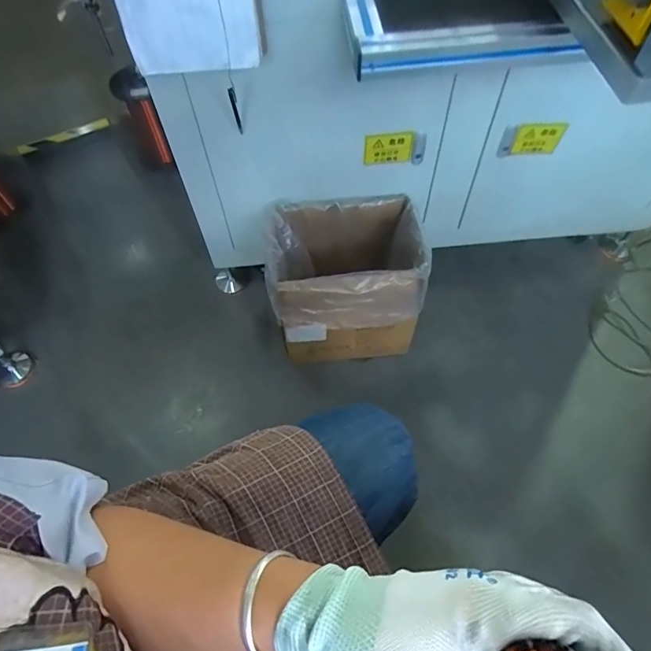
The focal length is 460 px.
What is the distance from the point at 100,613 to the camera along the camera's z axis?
0.736ft

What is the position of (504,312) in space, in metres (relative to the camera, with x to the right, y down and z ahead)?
(0.565, -0.039, 1.467)

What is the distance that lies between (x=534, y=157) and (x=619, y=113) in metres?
0.176

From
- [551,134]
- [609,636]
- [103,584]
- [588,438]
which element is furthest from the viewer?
[588,438]

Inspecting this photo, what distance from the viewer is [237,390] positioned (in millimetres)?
1478

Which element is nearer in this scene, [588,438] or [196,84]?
[196,84]

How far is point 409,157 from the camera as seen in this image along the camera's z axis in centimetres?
105.3

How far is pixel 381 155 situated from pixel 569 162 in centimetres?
45.4

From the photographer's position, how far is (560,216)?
4.109 feet

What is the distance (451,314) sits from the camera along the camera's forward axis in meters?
1.486

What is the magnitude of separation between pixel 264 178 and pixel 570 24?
69.5 centimetres

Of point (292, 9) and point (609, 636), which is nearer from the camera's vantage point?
point (609, 636)

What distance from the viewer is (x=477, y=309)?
1476 millimetres

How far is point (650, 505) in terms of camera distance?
109.2cm

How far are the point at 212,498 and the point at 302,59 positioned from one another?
749 millimetres

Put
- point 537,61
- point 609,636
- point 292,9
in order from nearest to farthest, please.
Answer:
point 609,636
point 292,9
point 537,61

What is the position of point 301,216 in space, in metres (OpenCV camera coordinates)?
(-0.059, -0.269, 1.145)

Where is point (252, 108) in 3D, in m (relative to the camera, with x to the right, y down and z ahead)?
(-0.142, -0.418, 0.892)

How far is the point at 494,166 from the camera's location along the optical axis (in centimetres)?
109.9

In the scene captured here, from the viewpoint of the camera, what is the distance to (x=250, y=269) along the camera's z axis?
4.434 feet

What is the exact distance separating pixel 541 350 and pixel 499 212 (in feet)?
1.267

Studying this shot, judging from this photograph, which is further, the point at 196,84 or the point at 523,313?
the point at 523,313

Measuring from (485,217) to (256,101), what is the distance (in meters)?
0.678
